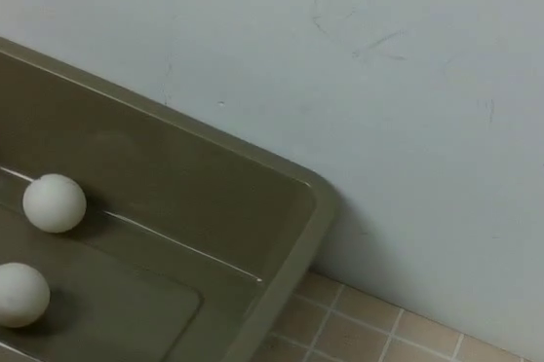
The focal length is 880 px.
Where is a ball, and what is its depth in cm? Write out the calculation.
Position in the image: (14, 293)
Opposite edges: (14, 263), (14, 327)
Size in the image = 327 - 263 = 64 px
Real size ≈ 4.0 cm
Distance from the camera = focal length * real size / size in the image = 880 * 4.0 / 64 = 55.0 cm
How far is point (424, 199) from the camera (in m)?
0.595
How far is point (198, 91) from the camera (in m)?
0.592
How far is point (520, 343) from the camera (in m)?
0.662
